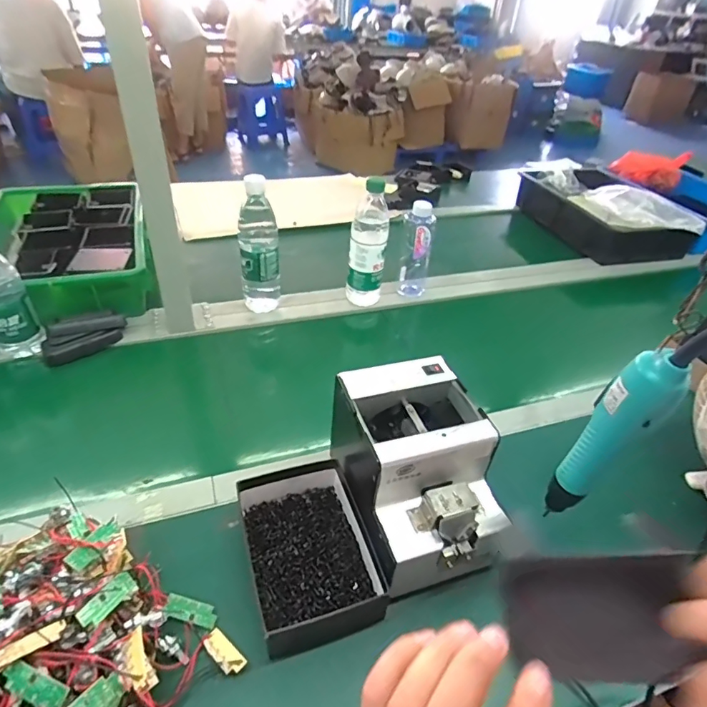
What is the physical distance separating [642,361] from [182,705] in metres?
0.441

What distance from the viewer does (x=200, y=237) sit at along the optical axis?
43.35 inches

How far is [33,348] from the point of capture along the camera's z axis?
0.736 m

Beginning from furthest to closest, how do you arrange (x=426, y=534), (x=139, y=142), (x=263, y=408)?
(x=263, y=408), (x=139, y=142), (x=426, y=534)

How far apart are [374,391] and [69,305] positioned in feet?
1.769

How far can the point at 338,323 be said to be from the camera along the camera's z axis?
89.1cm

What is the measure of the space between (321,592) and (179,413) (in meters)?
0.577

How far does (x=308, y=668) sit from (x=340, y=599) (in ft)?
0.200

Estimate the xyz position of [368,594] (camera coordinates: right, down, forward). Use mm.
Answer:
(14, 232, 455)

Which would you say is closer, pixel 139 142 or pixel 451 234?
pixel 139 142

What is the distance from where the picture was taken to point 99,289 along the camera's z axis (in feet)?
2.461

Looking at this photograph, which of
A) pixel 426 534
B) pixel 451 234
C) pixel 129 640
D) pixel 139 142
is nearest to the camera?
pixel 129 640

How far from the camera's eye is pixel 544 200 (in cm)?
125.0

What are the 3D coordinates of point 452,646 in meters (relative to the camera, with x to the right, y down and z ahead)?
(0.044, 0.129, 0.208)

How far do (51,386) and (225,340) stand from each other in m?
0.289

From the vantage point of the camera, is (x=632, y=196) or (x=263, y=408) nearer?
(x=263, y=408)

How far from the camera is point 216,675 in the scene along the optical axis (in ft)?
1.299

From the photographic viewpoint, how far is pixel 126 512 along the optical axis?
1.712 feet

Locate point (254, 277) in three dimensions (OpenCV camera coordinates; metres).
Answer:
(-0.167, -0.129, 0.796)

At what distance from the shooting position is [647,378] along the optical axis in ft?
1.072

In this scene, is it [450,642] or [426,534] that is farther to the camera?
[426,534]

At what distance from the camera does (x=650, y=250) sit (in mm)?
1115

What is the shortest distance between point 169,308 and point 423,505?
52.2 centimetres
